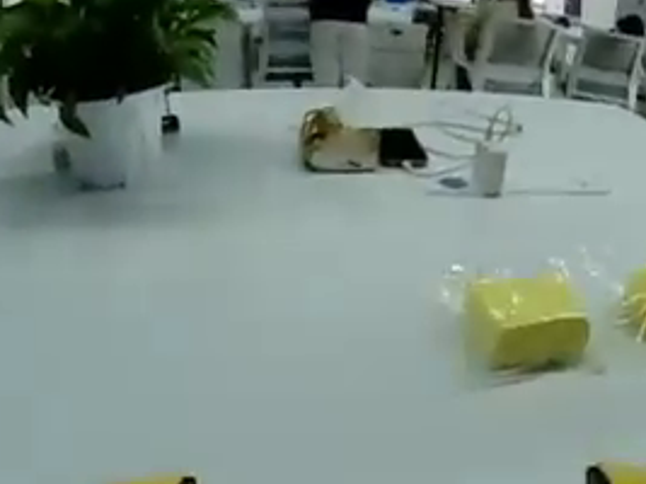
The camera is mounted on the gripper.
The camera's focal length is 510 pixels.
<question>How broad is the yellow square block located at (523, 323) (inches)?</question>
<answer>3.9 inches</answer>
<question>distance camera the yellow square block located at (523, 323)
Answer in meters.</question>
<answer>0.373 meters</answer>
